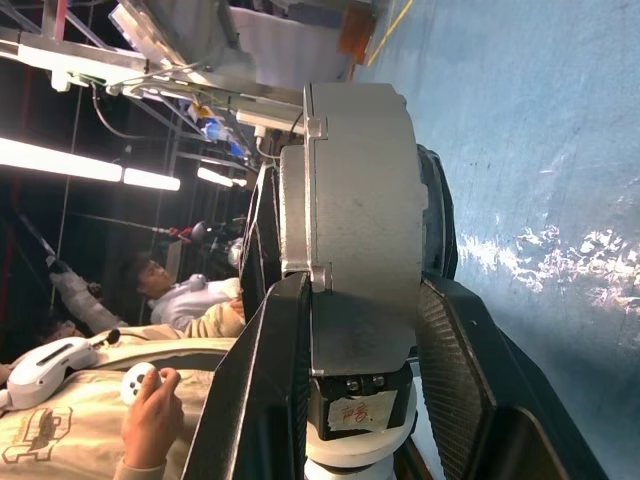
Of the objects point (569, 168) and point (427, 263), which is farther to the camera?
point (569, 168)

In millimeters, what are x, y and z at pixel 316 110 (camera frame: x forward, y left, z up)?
(100, 0, 33)

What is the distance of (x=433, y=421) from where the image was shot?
79 mm

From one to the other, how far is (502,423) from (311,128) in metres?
0.072

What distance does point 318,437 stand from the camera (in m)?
0.145

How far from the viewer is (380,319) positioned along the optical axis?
0.094m

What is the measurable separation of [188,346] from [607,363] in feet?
2.790

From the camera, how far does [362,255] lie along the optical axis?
8.9 cm

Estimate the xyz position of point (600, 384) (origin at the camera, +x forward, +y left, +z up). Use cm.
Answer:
(12.9, -9.3, -4.7)

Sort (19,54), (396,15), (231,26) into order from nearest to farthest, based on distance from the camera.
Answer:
(396,15) → (19,54) → (231,26)

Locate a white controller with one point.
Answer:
(133, 382)

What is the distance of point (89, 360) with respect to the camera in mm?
823

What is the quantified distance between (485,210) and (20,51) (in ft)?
3.046

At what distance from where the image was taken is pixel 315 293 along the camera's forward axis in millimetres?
91

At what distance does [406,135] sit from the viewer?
0.096 m

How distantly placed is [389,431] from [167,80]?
0.846 meters

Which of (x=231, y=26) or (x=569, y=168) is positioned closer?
(x=569, y=168)

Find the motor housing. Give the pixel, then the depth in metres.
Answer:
[354,219], 0.089 metres

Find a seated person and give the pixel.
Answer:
(174, 295)

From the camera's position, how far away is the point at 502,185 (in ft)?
0.722
